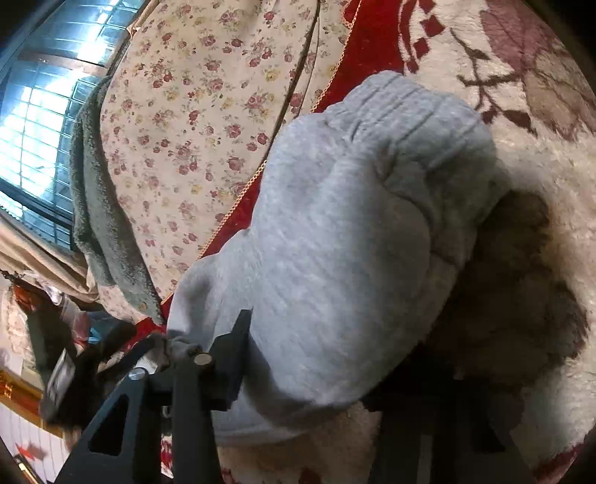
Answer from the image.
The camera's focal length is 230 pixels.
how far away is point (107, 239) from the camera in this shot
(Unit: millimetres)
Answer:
499 millimetres
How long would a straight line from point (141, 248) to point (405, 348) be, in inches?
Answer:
27.5 inches
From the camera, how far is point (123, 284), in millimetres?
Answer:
578 millimetres
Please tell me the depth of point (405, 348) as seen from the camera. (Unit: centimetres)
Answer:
6.0 centimetres
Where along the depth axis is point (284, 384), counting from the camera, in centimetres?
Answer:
7.1 centimetres
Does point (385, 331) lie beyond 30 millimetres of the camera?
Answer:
yes
